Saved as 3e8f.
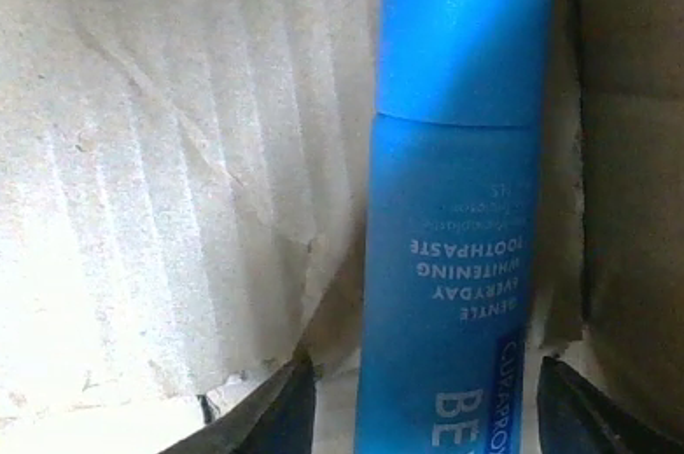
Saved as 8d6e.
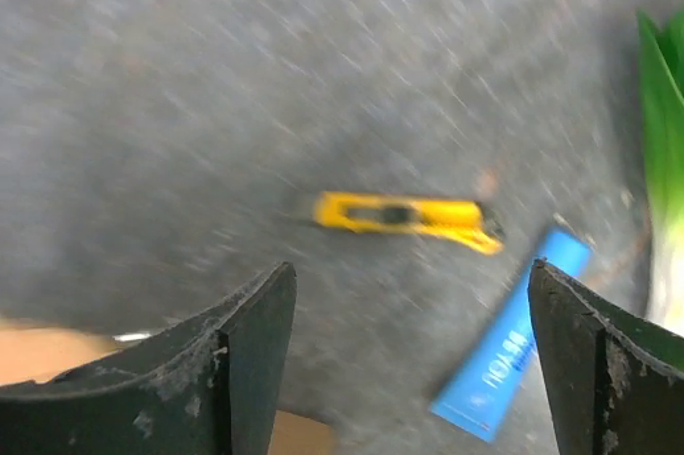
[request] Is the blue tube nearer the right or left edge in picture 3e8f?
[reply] Right
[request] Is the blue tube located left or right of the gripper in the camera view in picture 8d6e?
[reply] Right
